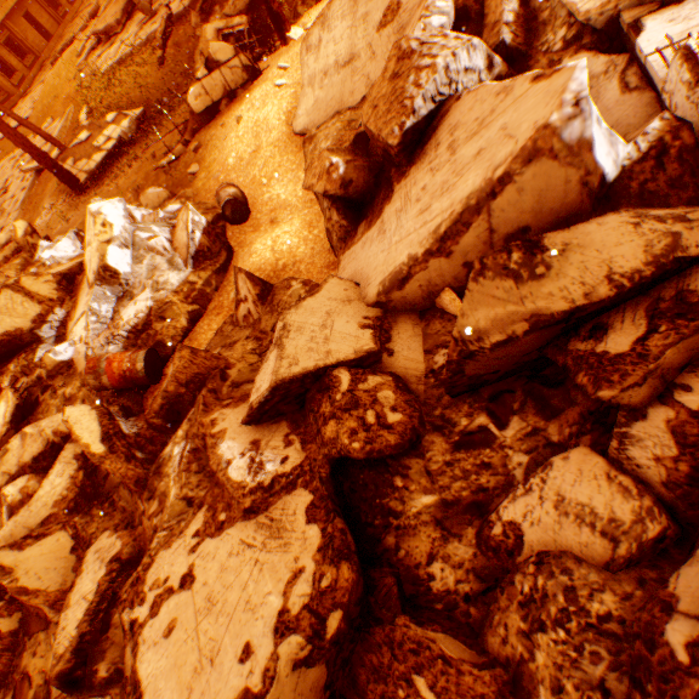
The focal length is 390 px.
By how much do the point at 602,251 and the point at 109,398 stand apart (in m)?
6.28

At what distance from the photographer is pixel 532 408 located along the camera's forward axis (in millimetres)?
3142

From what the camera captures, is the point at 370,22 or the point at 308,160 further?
the point at 370,22

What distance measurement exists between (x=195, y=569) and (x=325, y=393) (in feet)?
5.68

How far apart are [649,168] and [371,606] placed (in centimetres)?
373

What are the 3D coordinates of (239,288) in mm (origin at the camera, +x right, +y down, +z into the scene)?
(-1605, -888, 5600)

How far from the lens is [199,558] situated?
3.05 meters

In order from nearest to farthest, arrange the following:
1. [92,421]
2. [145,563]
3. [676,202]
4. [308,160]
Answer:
[676,202] < [145,563] < [92,421] < [308,160]

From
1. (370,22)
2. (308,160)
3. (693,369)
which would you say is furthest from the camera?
(370,22)

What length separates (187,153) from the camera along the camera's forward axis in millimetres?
10330

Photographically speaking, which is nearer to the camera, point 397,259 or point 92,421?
point 397,259

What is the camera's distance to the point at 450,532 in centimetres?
294

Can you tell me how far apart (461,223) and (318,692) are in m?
3.41

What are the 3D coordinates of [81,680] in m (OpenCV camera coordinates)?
(-1.95, 2.41, 2.77)

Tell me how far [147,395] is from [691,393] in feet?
20.4

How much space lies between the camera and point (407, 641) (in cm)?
252

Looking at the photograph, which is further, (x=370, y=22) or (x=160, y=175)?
(x=160, y=175)

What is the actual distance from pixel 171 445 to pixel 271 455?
1.61 meters

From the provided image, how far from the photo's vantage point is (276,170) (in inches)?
305

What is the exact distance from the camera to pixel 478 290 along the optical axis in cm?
263

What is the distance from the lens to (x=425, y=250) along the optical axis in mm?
3544

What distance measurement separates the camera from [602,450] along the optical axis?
104 inches

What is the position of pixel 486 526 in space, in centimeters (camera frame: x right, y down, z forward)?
(95, 124, 275)
